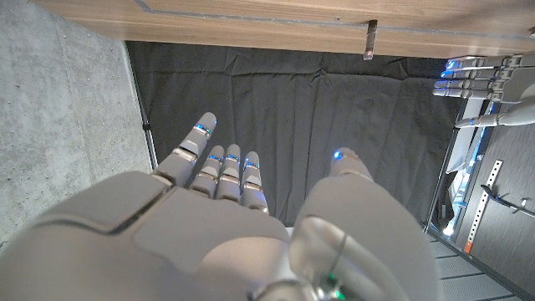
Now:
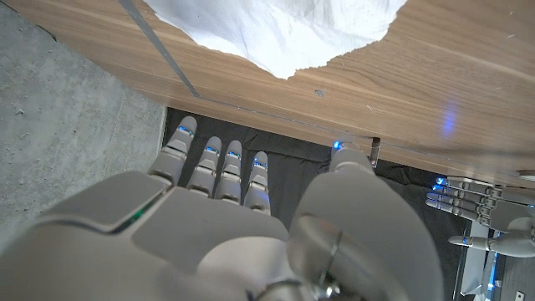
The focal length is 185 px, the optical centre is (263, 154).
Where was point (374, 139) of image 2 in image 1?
[370, 23]
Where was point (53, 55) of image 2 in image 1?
out of view
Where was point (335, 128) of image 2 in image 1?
[324, 18]
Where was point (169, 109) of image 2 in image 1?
[127, 43]
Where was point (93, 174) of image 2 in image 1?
[68, 133]
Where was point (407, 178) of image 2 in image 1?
[405, 72]
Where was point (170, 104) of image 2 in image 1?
[126, 35]
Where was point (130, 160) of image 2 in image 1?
[106, 113]
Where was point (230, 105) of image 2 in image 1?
[192, 15]
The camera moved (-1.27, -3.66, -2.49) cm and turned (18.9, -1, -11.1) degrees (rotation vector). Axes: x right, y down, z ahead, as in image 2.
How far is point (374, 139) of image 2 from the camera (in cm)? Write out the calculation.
In image 1: (370, 23)
Lens distortion: small, but non-square pixels can throw off triangulation
Estimated depth: about 51.1 cm
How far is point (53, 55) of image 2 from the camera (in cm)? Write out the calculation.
In image 1: out of view, so can't triangulate
Estimated depth: about 35.1 cm
